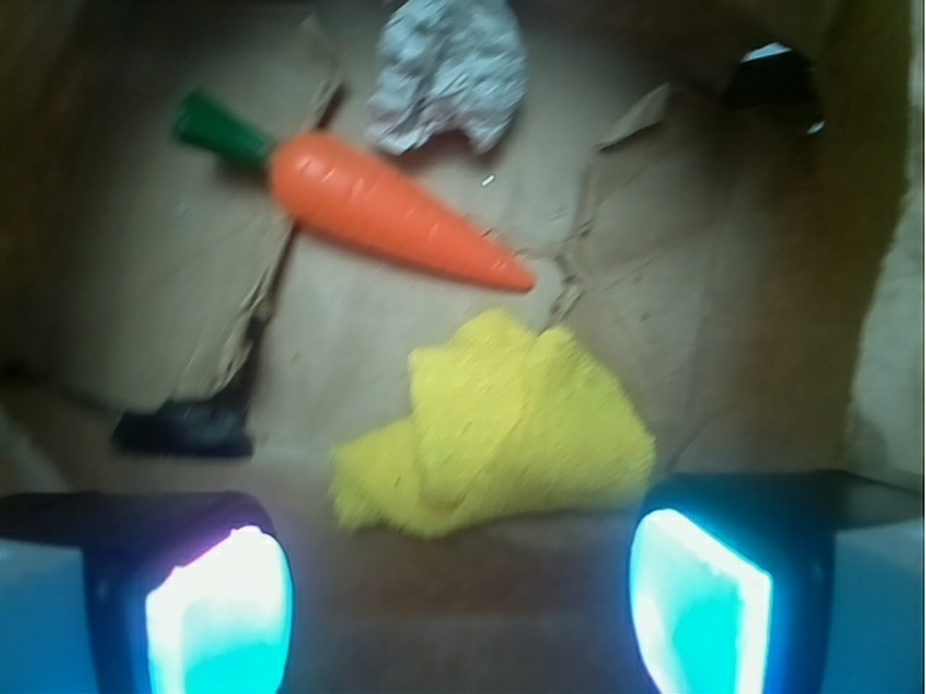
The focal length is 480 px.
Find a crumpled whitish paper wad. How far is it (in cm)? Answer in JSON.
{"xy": [446, 74], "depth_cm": 14.8}
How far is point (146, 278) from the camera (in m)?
0.18
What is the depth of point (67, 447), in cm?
17.6
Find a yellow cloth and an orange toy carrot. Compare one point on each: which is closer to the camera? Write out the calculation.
Yellow cloth: at (499, 431), depth ≈ 13.9 cm
Orange toy carrot: at (392, 210), depth ≈ 16.3 cm
Comparison: 13.9 < 16.3
Closer: yellow cloth
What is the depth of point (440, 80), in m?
0.15
